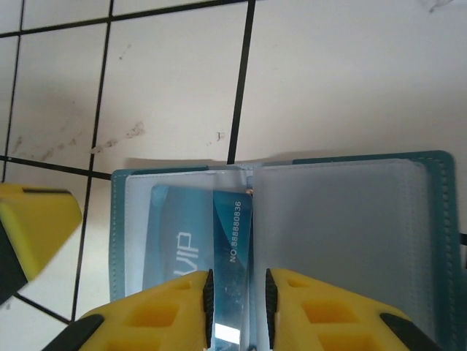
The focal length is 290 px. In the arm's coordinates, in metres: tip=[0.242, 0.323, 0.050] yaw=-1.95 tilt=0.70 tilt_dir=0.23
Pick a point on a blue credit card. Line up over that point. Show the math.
Blue credit card: at (176, 227)
Where the gripper would land: (278, 261)
Gap right in the image ≈ -0.047 m
Gap up in the image ≈ 0.016 m
Image right, in the arm's axes = (cos(yaw), sin(yaw)) = (cos(-1.95), sin(-1.95)) = (-0.370, -0.929)
Image up, in the arm's axes = (-sin(yaw), cos(yaw)) = (0.929, -0.370)
Move = gap right * image right + gap up * image up = -0.047 * (-0.370, -0.929) + 0.016 * (0.929, -0.370) = (0.032, 0.038) m
Goal = tip + move = (0.242, 0.323) + (0.032, 0.038) = (0.274, 0.361) m
Length of the move = sqrt(0.032^2 + 0.038^2) = 0.050 m
Lined up already (within 0.02 m)? 0.050 >= 0.02, so no
